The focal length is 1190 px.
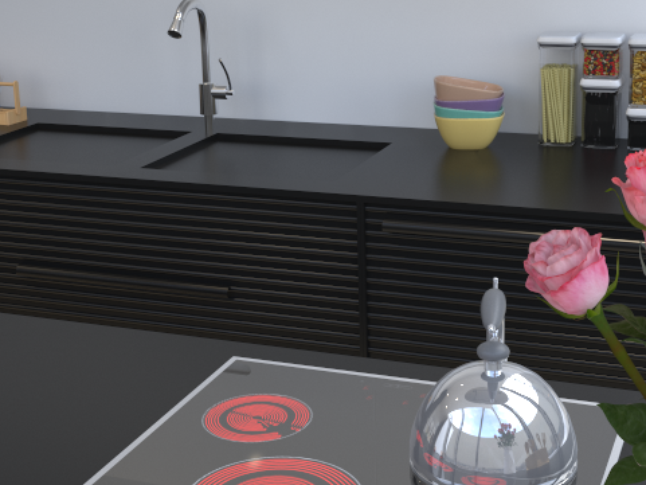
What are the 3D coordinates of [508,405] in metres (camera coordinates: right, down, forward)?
(0.23, 0.20, 1.50)

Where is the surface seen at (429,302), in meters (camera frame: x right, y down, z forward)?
(0.26, 0.15, 2.94)

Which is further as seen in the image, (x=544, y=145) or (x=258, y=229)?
(x=544, y=145)

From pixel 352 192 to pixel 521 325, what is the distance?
52 cm

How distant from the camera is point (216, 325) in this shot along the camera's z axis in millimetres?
3191

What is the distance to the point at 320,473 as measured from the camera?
1.58 m

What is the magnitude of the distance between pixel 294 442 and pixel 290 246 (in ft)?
4.60

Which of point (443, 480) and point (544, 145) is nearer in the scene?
point (443, 480)

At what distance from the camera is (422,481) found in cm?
155

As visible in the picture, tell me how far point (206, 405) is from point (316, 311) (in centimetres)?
128

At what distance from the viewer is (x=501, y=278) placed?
9.35 ft

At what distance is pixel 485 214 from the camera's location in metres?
2.82

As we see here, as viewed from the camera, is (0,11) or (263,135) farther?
(0,11)

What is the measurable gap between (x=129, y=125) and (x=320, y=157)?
763mm

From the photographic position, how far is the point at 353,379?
186 cm

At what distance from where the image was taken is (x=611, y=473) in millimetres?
895

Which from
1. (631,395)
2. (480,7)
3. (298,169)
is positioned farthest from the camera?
(480,7)

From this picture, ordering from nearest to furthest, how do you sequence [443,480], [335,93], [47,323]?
1. [443,480]
2. [47,323]
3. [335,93]

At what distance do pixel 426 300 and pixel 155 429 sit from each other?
132cm

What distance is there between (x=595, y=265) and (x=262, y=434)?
38.7 inches

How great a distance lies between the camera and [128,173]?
319cm

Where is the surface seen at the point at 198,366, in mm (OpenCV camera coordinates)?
(-200, 197, 1931)

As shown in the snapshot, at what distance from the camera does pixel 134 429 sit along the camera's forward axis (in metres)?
1.72
